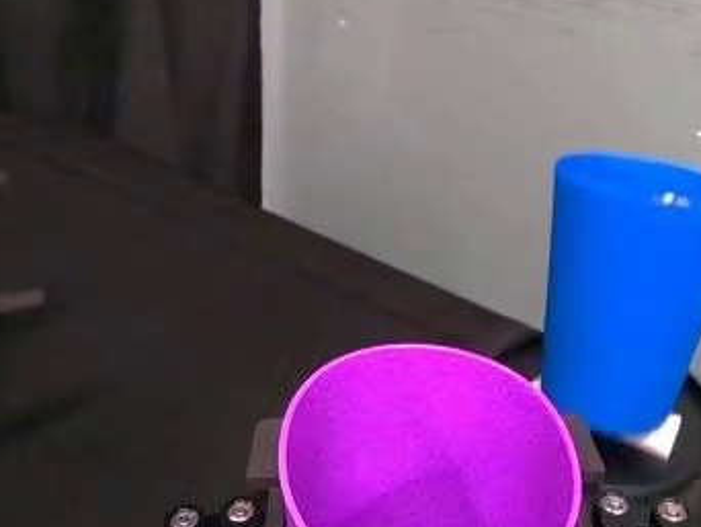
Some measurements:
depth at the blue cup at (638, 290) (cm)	24.2
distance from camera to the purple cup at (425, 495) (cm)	18.0
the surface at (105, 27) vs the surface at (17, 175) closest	surface at (17, 175)
